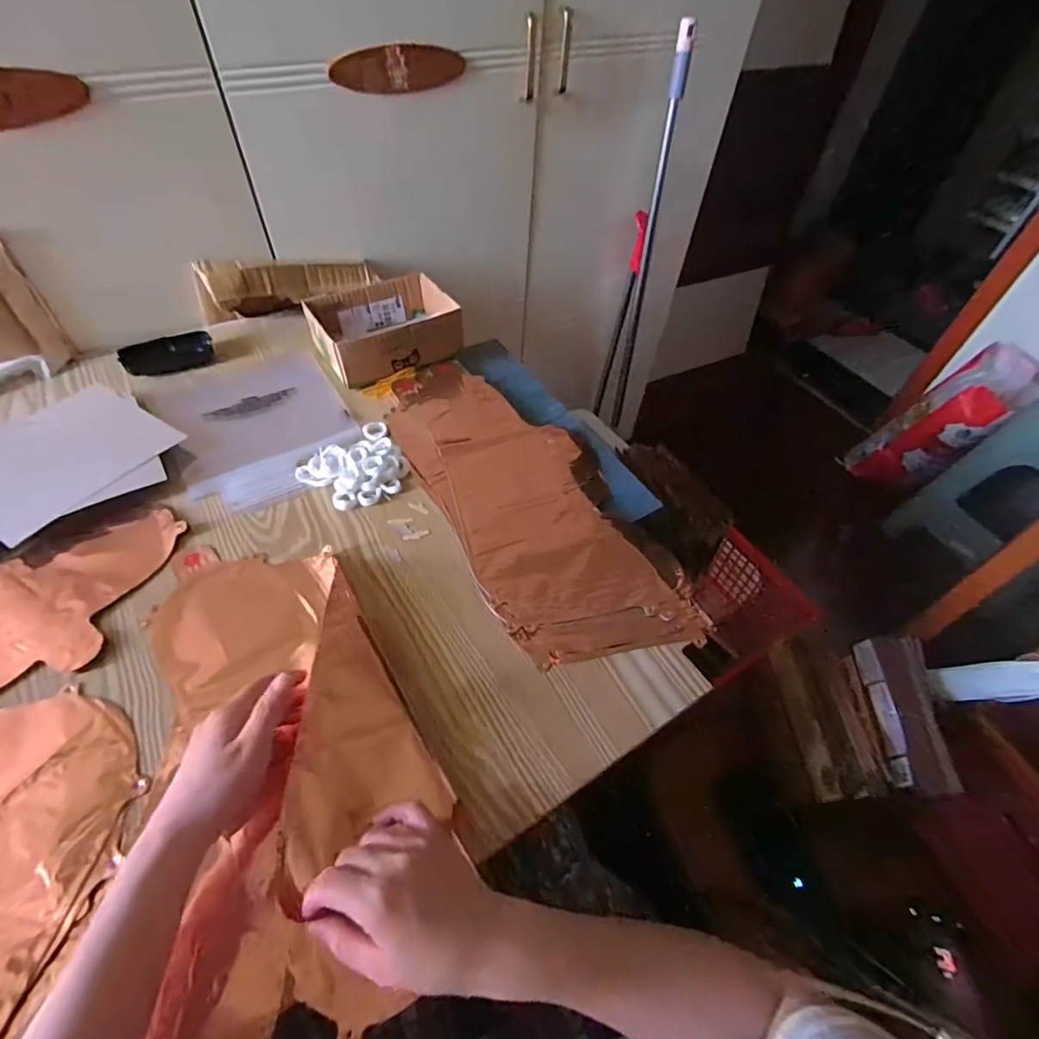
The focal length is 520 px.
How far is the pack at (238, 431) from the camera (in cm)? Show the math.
Edges: (181, 478), (343, 399)
Physical size ≈ 22.4 cm
Size in the image = √((343 - 181)² + (478 - 399)²) = 180 px
Depth = focal length × physical size / size in the image = 520 × 22.4 / 180 = 64.7 cm
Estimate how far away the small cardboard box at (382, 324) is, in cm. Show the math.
Edges: (317, 350), (458, 305)
Physical size ≈ 20.7 cm
Size in the image = √((458 - 317)² + (350 - 305)²) = 148 px
Depth = focal length × physical size / size in the image = 520 × 20.7 / 148 = 72.7 cm
